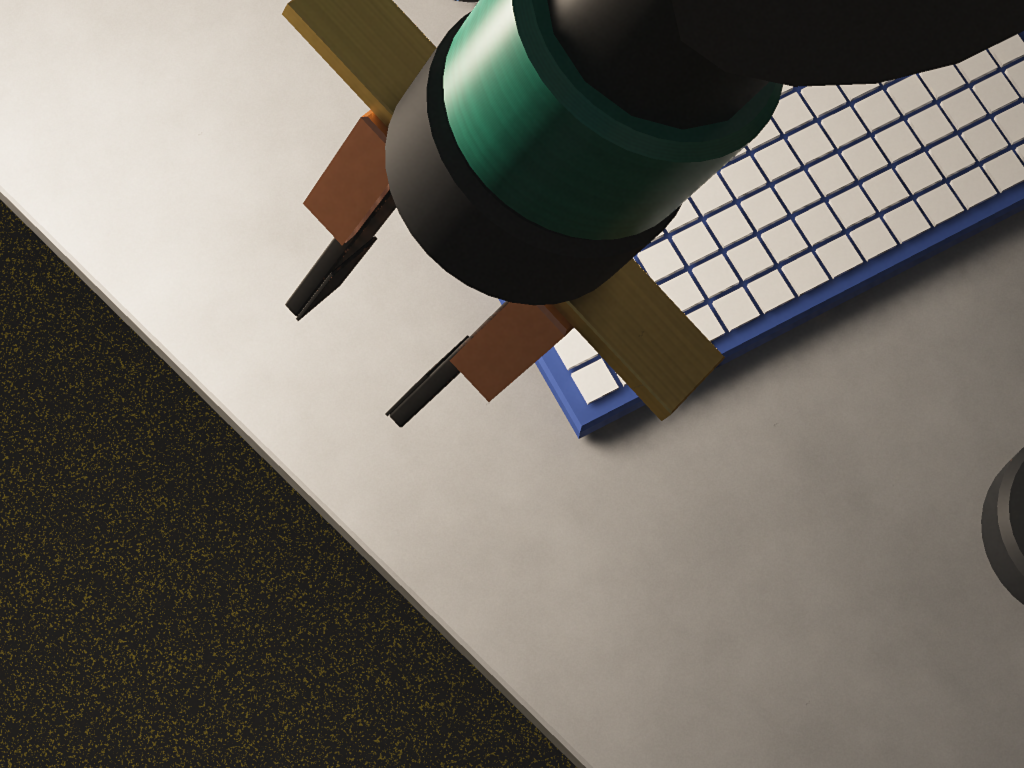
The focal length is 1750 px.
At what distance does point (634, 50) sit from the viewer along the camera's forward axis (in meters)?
0.330

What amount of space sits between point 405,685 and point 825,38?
4.690ft

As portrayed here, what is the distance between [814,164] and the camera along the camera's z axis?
84.8cm

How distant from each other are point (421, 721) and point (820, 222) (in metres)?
0.951

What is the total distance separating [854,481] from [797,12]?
0.545 m

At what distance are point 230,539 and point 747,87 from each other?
4.709 ft

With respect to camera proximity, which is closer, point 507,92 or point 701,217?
point 507,92

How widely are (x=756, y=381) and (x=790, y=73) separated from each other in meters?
0.525

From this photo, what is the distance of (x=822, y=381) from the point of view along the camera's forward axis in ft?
2.719

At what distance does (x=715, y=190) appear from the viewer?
0.839 m

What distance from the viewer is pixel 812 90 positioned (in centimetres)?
85.7

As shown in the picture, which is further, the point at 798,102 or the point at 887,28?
the point at 798,102

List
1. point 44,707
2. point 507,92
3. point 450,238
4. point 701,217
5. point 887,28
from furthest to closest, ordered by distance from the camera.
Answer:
point 44,707, point 701,217, point 450,238, point 507,92, point 887,28

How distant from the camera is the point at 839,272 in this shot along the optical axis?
82.6 cm

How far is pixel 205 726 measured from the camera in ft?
5.454

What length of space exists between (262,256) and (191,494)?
3.042 feet

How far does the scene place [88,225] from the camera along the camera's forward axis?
2.790 ft

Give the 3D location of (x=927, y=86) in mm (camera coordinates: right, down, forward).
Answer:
(205, -147, 862)

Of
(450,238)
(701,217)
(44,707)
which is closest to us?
(450,238)

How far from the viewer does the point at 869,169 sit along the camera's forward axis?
0.844 meters

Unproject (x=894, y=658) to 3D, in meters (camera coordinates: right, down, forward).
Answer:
(0.172, 0.123, 0.787)

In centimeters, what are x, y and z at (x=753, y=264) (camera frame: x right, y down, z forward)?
(11.4, -5.6, 82.7)

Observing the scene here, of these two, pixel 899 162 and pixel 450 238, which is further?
pixel 899 162
